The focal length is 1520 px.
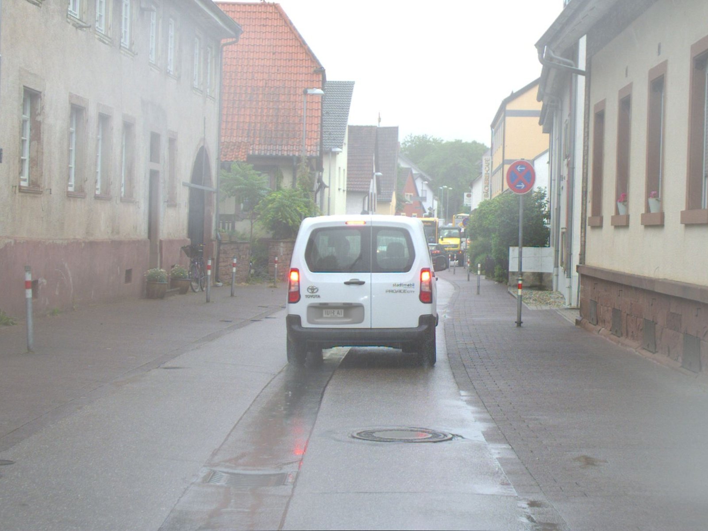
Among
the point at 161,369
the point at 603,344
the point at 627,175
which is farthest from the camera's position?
the point at 627,175

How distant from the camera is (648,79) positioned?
21.6 m

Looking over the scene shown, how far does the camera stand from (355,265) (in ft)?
56.8

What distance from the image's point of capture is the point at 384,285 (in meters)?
17.2

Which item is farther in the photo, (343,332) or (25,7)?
(25,7)

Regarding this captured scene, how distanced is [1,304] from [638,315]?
8.96 meters

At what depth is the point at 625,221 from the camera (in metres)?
23.2

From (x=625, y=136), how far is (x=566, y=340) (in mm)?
3511

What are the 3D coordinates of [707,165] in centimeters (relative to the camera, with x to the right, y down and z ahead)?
(405, -113, 1732)

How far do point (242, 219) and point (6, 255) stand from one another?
1193 inches

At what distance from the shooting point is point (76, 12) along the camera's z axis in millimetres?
25299

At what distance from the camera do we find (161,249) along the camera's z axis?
106ft

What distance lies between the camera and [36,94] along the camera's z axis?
22.8 m

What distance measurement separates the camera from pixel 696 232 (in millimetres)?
17699

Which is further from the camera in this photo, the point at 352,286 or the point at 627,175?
the point at 627,175

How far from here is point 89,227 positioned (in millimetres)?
26196

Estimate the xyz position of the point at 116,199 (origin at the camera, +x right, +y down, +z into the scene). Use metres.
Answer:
(-4.42, -1.22, 28.23)

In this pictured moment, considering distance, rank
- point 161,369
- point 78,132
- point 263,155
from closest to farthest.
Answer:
point 161,369, point 78,132, point 263,155

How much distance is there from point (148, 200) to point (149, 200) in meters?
0.25

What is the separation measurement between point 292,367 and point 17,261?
6.34 meters

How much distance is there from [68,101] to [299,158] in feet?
90.3

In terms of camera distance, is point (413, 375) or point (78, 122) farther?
point (78, 122)

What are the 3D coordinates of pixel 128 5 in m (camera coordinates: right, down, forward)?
(-4.32, -4.93, 28.99)
